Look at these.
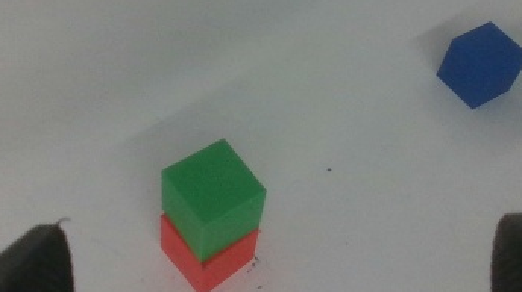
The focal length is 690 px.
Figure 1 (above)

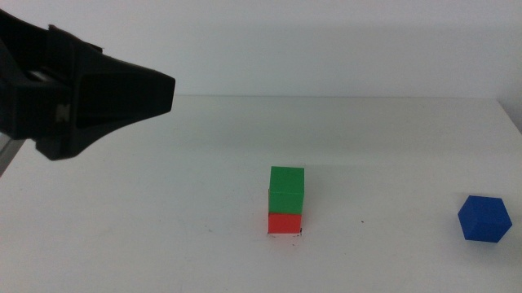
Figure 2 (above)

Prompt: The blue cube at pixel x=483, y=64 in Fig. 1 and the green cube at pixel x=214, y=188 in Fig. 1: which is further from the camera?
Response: the blue cube

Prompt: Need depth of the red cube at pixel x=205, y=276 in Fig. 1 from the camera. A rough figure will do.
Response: roughly 48 cm

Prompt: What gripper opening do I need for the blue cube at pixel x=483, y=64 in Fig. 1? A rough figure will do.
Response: roughly 7 cm

